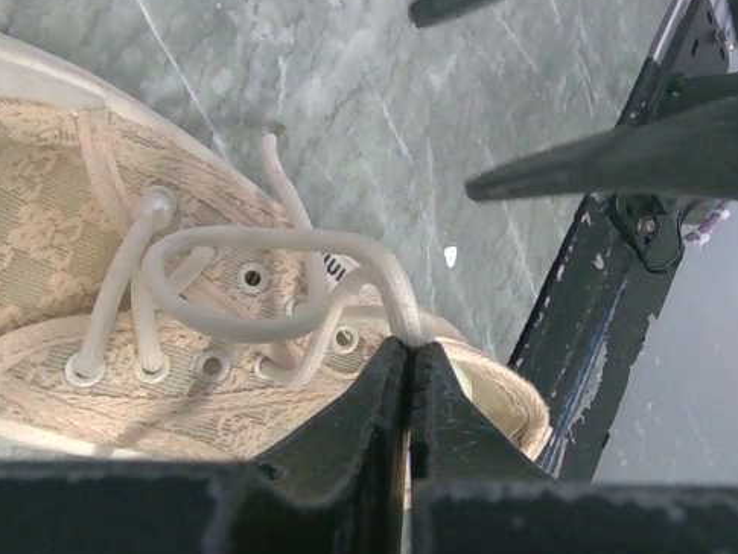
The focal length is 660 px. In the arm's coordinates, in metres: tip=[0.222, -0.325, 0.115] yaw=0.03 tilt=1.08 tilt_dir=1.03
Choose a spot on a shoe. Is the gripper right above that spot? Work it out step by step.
Shoe: pixel (15, 198)
Where the gripper would land: (320, 334)
Offset right in the picture: about -0.061 m
Offset up in the picture: about 0.034 m
Picture right, in the arm's axes = (cos(yaw), sin(yaw)) = (cos(0.03), sin(0.03)) = (1.000, 0.030)
Picture up, in the arm's axes = (-sin(yaw), cos(yaw)) = (-0.030, 1.000)
Move = offset right * picture right + offset up * picture up = -0.061 * (1.000, 0.030) + 0.034 * (-0.030, 1.000) = (-0.062, 0.032) m
Target = tip + move = (0.222, -0.325) + (-0.062, 0.032) = (0.160, -0.293) m
Distance to move = sqrt((-0.062)^2 + 0.032^2) = 0.070 m
Lined up (within 0.02 m)? 0.070 >= 0.02, so no
